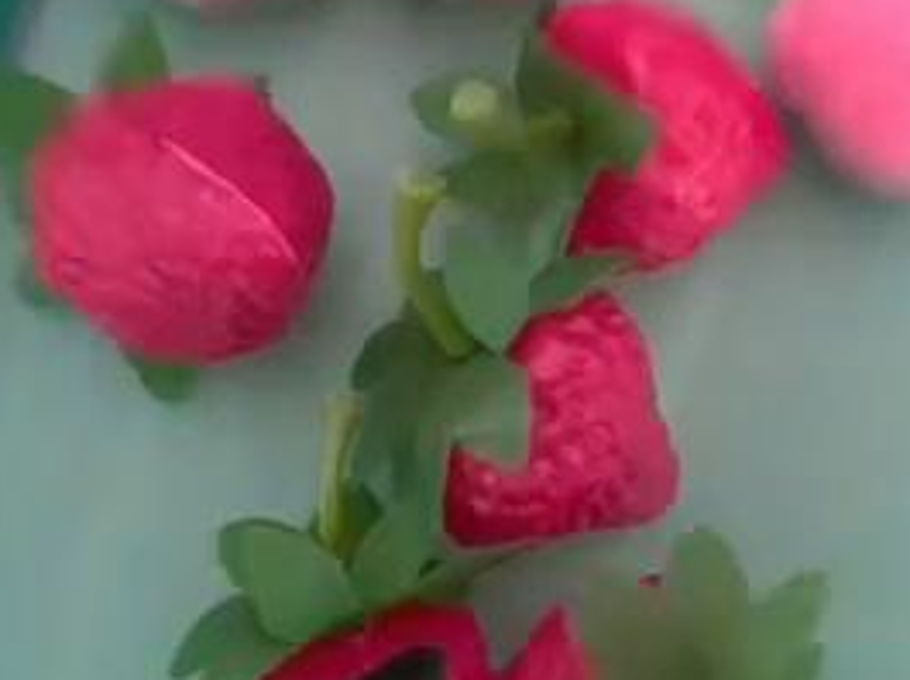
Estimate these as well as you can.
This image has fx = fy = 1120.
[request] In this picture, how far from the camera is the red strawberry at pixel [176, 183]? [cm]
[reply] 11.2cm.
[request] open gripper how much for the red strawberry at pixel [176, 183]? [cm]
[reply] 3.0cm.
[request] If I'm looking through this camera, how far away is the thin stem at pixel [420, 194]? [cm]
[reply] 11.2cm.
